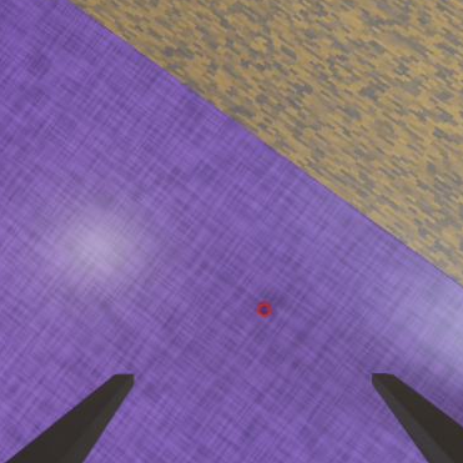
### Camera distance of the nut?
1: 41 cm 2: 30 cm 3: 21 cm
1: 41 cm

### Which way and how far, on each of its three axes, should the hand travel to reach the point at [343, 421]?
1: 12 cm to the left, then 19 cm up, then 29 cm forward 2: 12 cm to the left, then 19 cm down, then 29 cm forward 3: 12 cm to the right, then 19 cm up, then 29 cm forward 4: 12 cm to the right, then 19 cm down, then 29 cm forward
4: 12 cm to the right, then 19 cm down, then 29 cm forward

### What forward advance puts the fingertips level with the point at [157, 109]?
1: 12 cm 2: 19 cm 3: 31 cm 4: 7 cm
3: 31 cm

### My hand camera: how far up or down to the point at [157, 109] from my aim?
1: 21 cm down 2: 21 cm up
2: 21 cm up

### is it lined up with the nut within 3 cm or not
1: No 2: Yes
1: No

